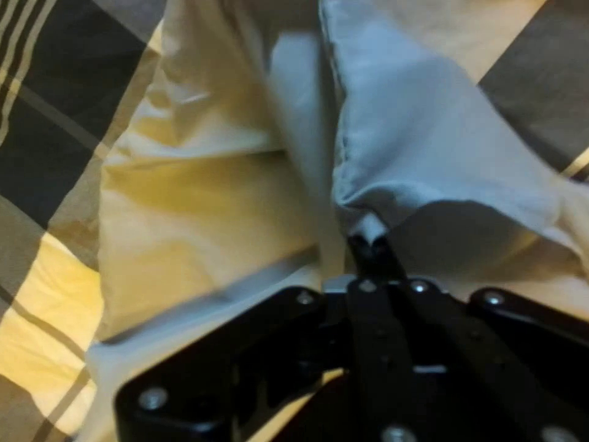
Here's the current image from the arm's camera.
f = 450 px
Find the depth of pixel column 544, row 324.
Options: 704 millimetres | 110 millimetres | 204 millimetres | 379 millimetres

110 millimetres

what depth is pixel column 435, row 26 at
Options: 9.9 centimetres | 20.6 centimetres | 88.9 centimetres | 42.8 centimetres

20.6 centimetres

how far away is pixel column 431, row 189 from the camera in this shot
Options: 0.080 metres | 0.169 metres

0.169 metres

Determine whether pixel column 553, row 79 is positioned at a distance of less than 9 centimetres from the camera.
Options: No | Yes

No

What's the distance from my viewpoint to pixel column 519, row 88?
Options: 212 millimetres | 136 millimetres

212 millimetres

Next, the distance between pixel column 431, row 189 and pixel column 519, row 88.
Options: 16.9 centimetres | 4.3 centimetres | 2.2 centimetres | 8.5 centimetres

8.5 centimetres

